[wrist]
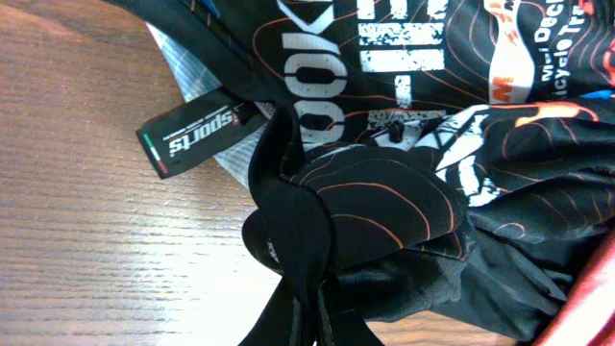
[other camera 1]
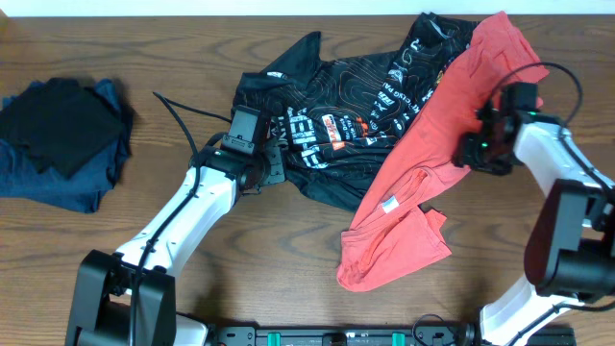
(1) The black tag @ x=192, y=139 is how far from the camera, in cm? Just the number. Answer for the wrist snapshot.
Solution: 14.0
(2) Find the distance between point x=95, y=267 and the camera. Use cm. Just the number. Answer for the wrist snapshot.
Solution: 14.6
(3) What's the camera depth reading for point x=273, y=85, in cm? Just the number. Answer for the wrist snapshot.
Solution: 14.0
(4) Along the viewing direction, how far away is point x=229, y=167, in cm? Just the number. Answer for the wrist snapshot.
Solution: 15.0
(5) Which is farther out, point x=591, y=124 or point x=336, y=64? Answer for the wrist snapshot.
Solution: point x=591, y=124
